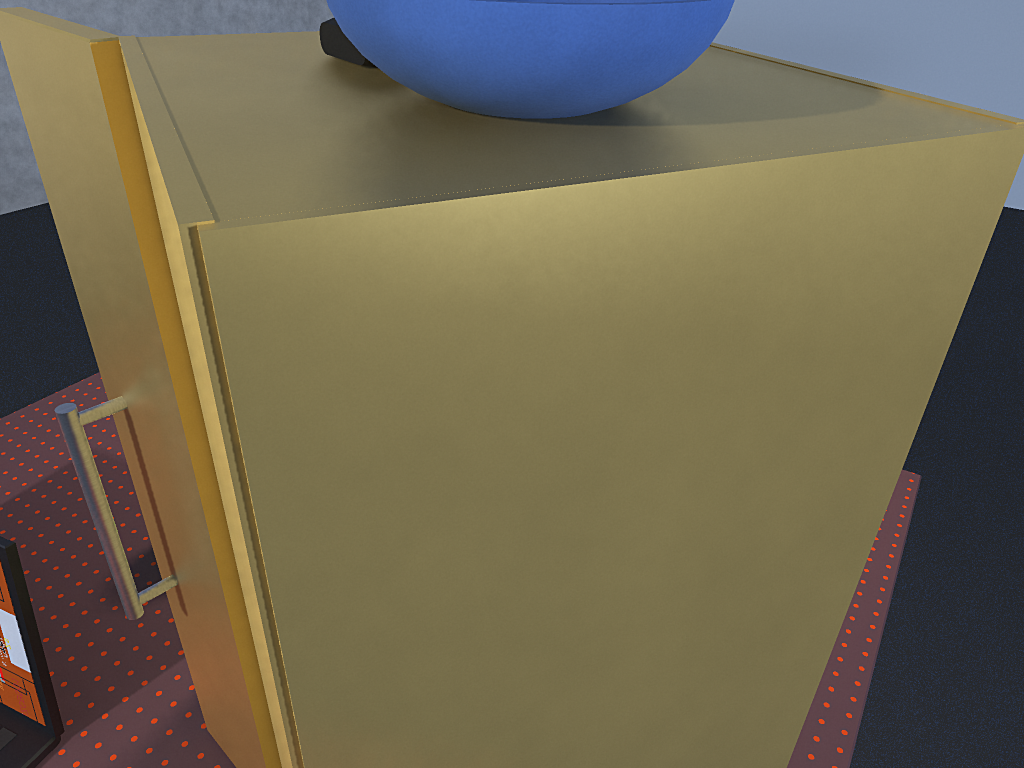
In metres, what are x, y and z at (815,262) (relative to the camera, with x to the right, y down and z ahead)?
(0.082, -0.033, 0.208)

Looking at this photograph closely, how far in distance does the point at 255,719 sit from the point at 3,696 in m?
0.284

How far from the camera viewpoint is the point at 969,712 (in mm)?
1484

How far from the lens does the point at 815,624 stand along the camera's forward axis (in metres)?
0.322

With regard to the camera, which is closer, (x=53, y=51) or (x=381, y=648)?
(x=381, y=648)

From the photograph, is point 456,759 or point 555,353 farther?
point 456,759

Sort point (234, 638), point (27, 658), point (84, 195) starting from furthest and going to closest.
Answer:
point (27, 658) → point (234, 638) → point (84, 195)

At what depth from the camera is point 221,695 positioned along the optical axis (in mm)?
564

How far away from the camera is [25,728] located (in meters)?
0.641

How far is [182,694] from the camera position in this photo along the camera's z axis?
27.01 inches

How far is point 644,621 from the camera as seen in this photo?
0.261m

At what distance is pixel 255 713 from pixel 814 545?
0.403 meters

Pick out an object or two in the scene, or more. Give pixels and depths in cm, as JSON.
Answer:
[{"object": "bowl", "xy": [531, 49], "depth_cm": 17.3}]

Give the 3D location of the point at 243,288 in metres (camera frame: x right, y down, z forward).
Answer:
(-0.050, -0.018, 0.142)

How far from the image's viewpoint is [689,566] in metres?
0.256

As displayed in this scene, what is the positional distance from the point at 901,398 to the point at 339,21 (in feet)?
0.700

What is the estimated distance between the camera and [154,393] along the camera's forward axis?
40.3 cm

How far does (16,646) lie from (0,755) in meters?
0.101
